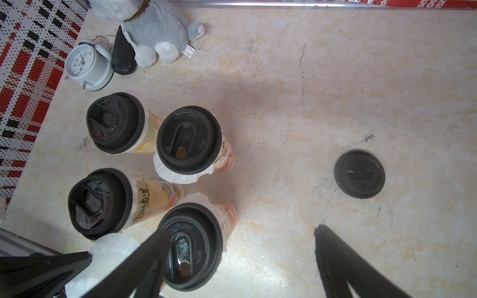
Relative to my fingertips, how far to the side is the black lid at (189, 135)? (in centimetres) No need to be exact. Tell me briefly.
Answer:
7 centimetres to the left or so.
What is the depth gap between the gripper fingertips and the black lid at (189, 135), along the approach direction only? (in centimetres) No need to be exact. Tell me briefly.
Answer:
Approx. 14 centimetres.
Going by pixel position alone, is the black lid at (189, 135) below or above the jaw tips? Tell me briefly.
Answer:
In the photo, the black lid at (189, 135) is above the jaw tips.
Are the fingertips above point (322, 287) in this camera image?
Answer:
Yes.
